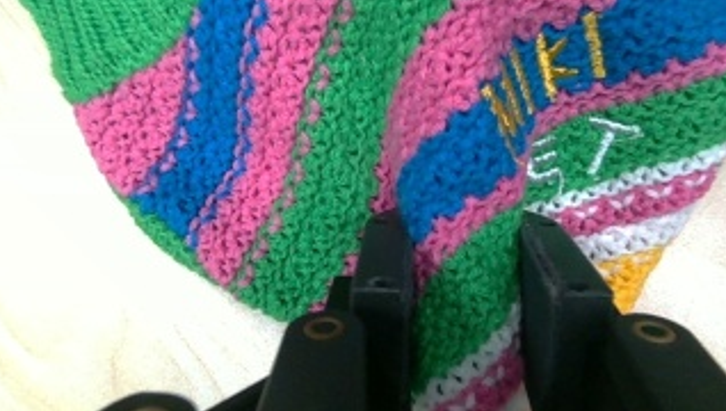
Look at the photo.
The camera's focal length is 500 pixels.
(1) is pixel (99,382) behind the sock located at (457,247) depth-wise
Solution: yes
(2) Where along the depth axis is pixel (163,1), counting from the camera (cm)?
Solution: 9.6
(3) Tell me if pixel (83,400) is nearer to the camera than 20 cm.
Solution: yes
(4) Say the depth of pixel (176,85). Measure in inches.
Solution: 3.8
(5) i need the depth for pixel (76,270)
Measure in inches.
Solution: 4.9
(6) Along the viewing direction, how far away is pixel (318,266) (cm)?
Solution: 9.2
